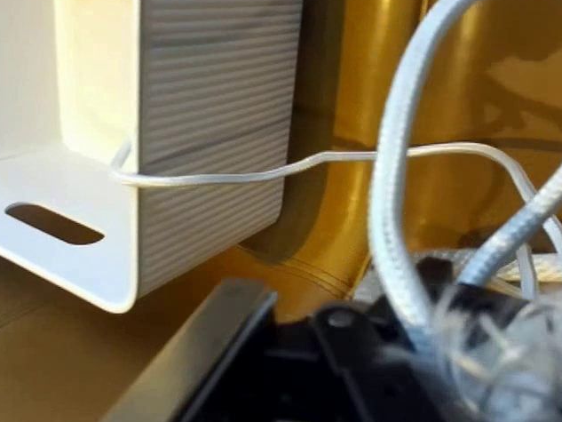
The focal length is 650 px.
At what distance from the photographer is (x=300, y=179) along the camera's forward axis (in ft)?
1.595

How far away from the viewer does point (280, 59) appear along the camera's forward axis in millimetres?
449

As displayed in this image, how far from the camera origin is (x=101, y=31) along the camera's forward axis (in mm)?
580

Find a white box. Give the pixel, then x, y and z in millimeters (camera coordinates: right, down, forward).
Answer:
(214, 80), at (-40, -79, 399)

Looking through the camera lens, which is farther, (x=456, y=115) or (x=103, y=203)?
(x=103, y=203)

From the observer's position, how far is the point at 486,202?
1.346ft

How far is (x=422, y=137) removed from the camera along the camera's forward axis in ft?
1.399

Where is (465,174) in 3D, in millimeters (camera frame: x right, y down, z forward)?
(119, -23, 414)

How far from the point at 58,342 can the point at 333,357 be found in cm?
37.6

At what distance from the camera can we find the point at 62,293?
1.657ft

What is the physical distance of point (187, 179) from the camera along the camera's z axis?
0.390 m

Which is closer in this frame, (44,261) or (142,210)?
(142,210)

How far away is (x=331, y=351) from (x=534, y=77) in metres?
0.309

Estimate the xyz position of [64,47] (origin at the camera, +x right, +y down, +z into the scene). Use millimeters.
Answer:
(-198, -150, 616)

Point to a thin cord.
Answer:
(249, 179)

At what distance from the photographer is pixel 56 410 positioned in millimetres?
387

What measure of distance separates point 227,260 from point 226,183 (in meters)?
0.084

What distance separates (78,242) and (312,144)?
18.4cm

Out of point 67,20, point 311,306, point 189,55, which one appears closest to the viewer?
point 189,55
